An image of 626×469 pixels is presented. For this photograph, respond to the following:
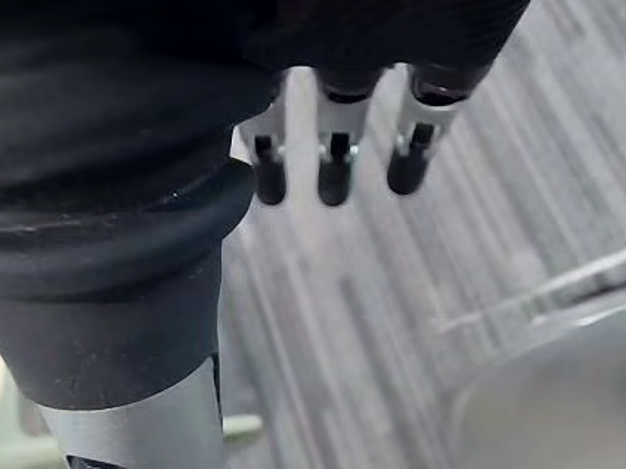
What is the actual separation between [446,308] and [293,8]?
0.591 meters

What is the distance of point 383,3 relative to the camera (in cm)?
7.0

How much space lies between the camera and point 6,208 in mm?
51

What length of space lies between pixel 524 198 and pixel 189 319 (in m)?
0.607

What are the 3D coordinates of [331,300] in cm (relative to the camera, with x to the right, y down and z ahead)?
(2.9, 10.3, 69.6)

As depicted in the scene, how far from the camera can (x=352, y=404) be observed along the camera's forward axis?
2.112ft

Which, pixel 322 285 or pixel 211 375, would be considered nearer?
pixel 211 375

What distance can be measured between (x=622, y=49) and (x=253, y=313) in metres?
0.648

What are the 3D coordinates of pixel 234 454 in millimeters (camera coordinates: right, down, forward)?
(-132, 367, 728)

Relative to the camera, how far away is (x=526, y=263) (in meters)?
0.572

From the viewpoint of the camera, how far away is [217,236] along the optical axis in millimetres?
66

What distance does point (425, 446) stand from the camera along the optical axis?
58.0 cm

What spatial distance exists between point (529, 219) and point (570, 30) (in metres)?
0.264

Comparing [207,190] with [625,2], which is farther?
[625,2]

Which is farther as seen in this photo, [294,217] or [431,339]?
[294,217]

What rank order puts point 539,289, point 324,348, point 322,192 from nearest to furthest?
1. point 322,192
2. point 539,289
3. point 324,348

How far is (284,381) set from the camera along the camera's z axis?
709 mm

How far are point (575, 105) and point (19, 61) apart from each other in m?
0.676

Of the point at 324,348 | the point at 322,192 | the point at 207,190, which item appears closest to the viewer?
the point at 207,190

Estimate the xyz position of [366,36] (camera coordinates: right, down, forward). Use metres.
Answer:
(0.009, -0.033, 0.076)

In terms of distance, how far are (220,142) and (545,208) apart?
60.3 cm

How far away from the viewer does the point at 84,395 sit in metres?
0.064

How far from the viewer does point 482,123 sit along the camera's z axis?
64.1 centimetres
